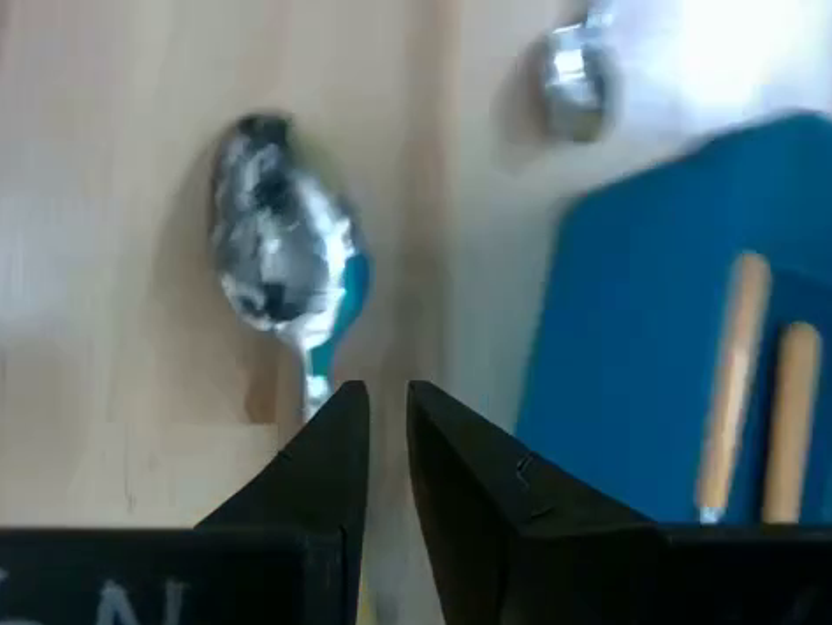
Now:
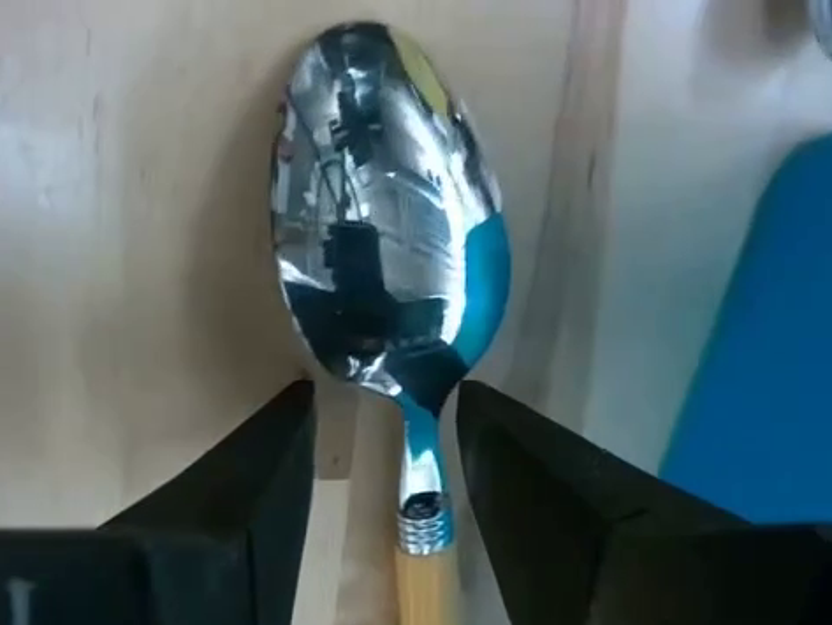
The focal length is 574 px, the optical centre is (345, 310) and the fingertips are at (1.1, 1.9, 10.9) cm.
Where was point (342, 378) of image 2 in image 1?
[264, 335]
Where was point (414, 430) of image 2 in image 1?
[316, 363]
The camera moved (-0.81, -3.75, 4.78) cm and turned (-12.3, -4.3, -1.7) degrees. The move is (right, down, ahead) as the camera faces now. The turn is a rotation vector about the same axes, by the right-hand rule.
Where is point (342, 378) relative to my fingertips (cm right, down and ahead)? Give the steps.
Match in image 1: (264, 335)
Lens distortion: small
Without the rotation = (264, 335) rotated by (12.3, 4.3, 1.7) degrees = (308, 209)
Shift in y = 209 − 378 = -169 px
Pixels from centre = 209 − 310 = -101 px
Depth = (focal length × move down − pixels from centre × move ahead) / shift = (574 × (-3.75) − (-101) × 4.78) / (-169) = (-2152.5 − (-482.78)) / (-169) = -1669.72 / (-169) = 9.9 cm
Right of the camera = (x − centre x) × depth / focal length = (342 − 345) × 9.9 / 574 = -0.1 cm
Down from the camera = (y − centre y) × depth / focal length = (378 − 310) × 9.9 / 574 = 1.2 cm
From the fingertips = (right, down, depth) − fingertips = (-0.1, 1.2, 9.9) − (1.1, 1.9, 10.9) = (-1.2, -0.7, -1.0) cm
Is that point where the fingertips would close? maybe
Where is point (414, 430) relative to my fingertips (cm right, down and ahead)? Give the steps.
Match in image 1: (316, 363)
Lens distortion: small
Without the rotation = (316, 363) rotated by (12.3, 4.3, 1.7) degrees = (360, 239)
Shift in y = 239 − 430 = -191 px
Pixels from centre = 239 − 310 = -71 px
Depth = (focal length × move down − pixels from centre × move ahead) / shift = (574 × (-3.75) − (-71) × 4.78) / (-191) = (-2152.5 − (-339.38)) / (-191) = -1813.12 / (-191) = 9.5 cm
Right of the camera = (x − centre x) × depth / focal length = (414 − 345) × 9.5 / 574 = 1.1 cm
Down from the camera = (y − centre y) × depth / focal length = (430 − 310) × 9.5 / 574 = 2.0 cm
From the fingertips = (right, down, depth) − fingertips = (1.1, 2.0, 9.5) − (1.1, 1.9, 10.9) = (0.0, 0.1, -1.4) cm
Is that point where the fingertips would close? yes
